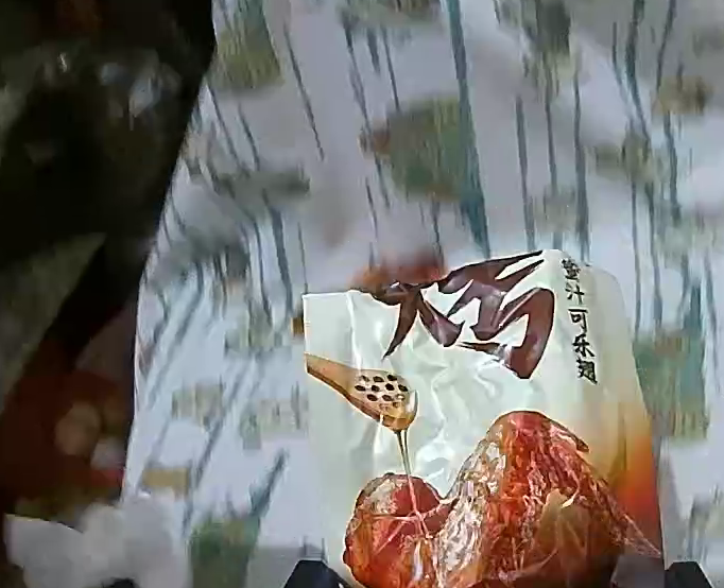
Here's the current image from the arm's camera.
Question: What's the distance to the snack wrapper located at (487, 538) from the camera position? In cm, please. Number only.
Answer: 10.6

Question: Check: pixel (223, 279) nearer than 80 cm to camera? (Y/N)
Answer: Y

Question: Tell me the distance from the viewpoint to pixel (183, 88). In cm, please. Number only.
Answer: 61.9

Question: Distance of pixel (117, 93) from the lens? In cm, please. Number only.
Answer: 55.8

Question: Which of pixel (424, 79) and pixel (684, 422) is the camera farther from?
Answer: pixel (424, 79)

